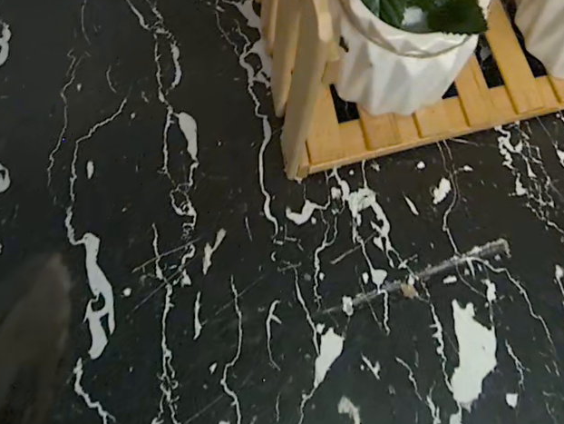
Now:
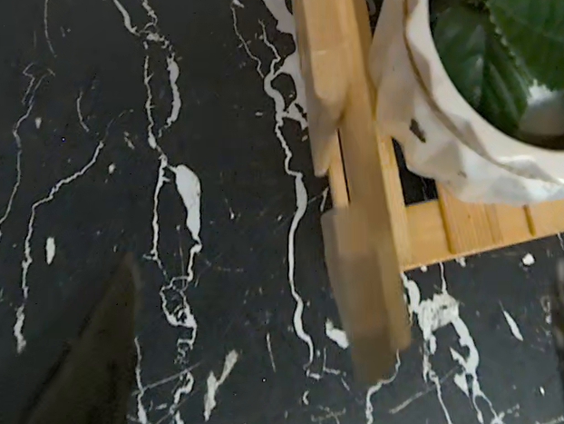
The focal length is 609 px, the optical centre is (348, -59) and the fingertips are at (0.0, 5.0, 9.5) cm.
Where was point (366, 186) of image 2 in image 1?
[305, 55]
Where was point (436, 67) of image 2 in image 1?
out of view
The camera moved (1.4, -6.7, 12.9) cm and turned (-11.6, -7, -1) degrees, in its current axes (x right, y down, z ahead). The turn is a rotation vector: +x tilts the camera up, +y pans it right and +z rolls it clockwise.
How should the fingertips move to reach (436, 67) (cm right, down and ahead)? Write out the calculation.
Same point in image 1: out of view, so can't triangulate
Depth: about 16.4 cm
Right of the camera: about 2.4 cm
Down from the camera: about 3.2 cm
From the fingertips = (right, down, depth) - fingertips = (2.4, 3.2, 16.4) - (0.0, 5.0, 9.5) = (2.4, -1.8, 6.9) cm
If I closed now, would that point be between the fingertips? no
